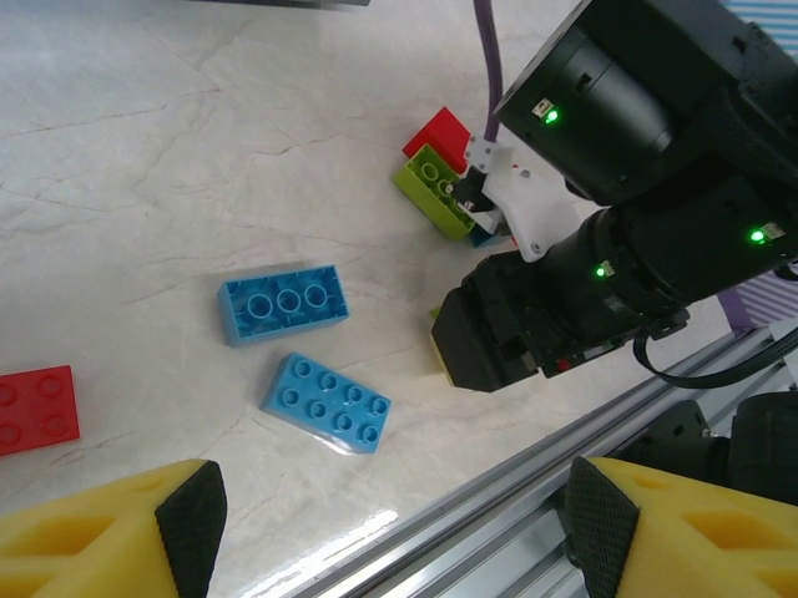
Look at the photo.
You point straight at the green brick at (425, 177) after moving 0.9 inches to the right and 0.0 inches up.
Moving straight along its axis, the tool tip reaches the level of the green brick at (425, 177) after 10.6 inches.
